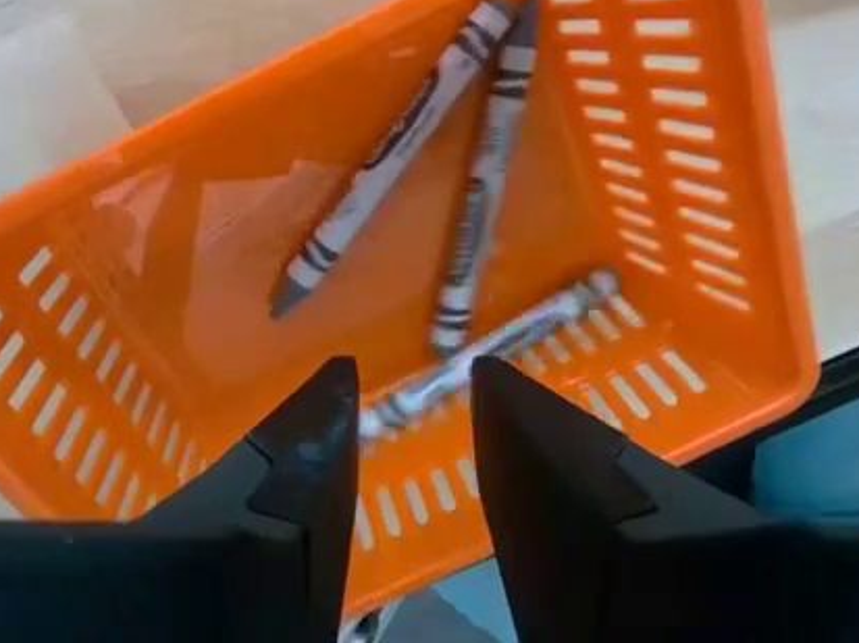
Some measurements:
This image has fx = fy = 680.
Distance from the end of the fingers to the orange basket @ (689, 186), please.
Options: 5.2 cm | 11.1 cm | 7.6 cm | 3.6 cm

7.6 cm

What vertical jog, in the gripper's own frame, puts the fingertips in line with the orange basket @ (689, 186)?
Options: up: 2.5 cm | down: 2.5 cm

up: 2.5 cm

